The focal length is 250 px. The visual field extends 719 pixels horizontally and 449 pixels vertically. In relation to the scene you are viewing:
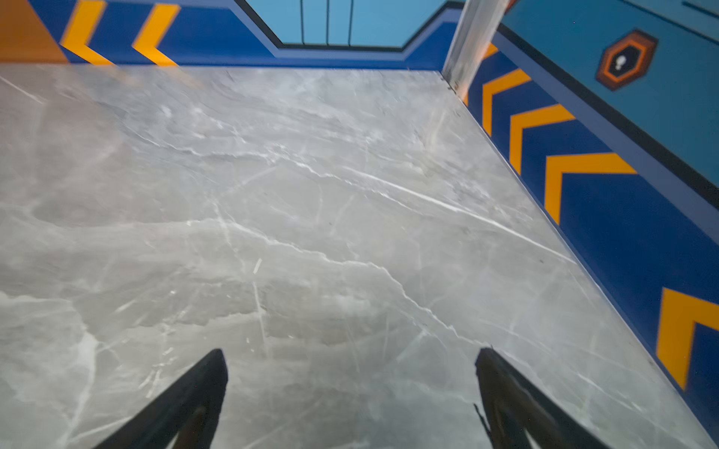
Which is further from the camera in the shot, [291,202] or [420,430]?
[291,202]

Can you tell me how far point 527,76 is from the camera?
33.9 cm

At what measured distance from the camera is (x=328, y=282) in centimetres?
19.4

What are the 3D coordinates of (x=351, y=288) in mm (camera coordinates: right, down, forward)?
(0, 51, 193)

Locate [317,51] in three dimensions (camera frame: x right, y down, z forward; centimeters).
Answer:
(-5.3, -24.7, 40.2)

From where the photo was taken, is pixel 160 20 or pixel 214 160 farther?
pixel 160 20

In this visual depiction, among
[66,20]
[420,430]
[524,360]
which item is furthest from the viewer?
[66,20]

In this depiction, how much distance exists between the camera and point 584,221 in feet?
0.931

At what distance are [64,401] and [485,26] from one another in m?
0.574

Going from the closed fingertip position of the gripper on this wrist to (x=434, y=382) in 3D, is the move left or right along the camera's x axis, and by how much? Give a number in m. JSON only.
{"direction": "right", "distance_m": 0.055}

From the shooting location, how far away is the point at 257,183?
242 mm

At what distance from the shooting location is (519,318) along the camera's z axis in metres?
0.194

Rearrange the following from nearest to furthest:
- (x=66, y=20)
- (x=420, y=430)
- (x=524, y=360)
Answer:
(x=420, y=430) → (x=524, y=360) → (x=66, y=20)

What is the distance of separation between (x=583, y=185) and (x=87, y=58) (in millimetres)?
655

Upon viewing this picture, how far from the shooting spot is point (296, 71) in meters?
0.370

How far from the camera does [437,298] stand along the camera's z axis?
0.196 m

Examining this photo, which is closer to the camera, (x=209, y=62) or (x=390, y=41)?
(x=209, y=62)

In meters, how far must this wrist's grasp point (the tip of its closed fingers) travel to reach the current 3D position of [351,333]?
0.085

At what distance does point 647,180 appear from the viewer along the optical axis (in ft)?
0.760

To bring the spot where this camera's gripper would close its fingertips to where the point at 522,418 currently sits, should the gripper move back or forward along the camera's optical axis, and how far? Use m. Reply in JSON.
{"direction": "back", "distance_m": 0.024}

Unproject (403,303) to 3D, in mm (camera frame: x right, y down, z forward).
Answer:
(39, 62, 191)

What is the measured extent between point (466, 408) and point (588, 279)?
0.162 m

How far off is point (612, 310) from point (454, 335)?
0.467 feet

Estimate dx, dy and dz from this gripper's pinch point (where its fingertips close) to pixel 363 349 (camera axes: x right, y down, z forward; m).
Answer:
(0.009, 0.033, 0.076)

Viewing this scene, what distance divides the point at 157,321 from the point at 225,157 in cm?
15.1

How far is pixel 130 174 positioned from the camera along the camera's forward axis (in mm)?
231

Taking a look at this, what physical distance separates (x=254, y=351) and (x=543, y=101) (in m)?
0.407
